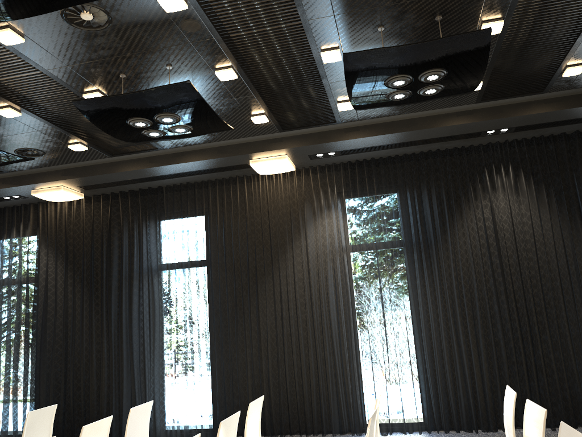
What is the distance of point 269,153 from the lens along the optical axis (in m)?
6.34

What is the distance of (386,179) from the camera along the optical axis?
6.67 metres

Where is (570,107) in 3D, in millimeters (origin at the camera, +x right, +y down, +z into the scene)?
(3092, -1221, 5567)

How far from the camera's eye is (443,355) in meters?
6.17

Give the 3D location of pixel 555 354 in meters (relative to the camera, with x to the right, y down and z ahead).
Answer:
(3.12, 1.60, 5.95)

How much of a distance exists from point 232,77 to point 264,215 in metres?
2.70

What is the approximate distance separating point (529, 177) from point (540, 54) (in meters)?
1.99

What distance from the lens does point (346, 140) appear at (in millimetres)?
6055

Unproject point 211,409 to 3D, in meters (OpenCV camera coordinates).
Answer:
(-1.04, 2.48, 6.56)

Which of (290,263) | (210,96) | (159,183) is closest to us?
(210,96)

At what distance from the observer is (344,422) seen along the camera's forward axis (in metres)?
6.22

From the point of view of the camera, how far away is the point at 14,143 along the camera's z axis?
579cm

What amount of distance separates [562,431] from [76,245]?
6716mm

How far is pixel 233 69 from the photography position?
176 inches

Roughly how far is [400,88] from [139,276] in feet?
15.6

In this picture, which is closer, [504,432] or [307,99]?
[307,99]

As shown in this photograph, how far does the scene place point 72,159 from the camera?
646cm

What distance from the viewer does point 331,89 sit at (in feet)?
16.4

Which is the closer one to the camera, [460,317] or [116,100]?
[116,100]

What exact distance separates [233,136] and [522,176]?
3598 mm

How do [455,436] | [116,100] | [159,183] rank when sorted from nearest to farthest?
[116,100], [455,436], [159,183]

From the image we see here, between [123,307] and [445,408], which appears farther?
[123,307]

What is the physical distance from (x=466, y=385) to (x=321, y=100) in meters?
3.75
